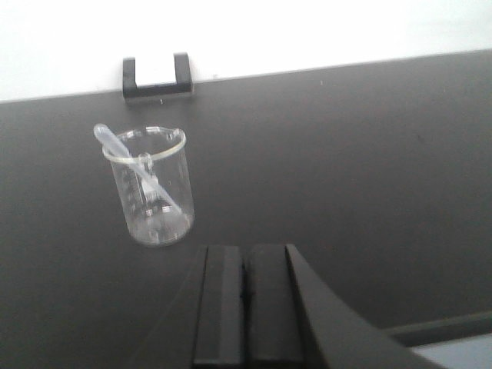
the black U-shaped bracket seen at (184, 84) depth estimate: 829 mm
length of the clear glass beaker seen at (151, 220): 121 mm
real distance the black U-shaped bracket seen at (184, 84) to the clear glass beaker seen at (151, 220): 526 mm
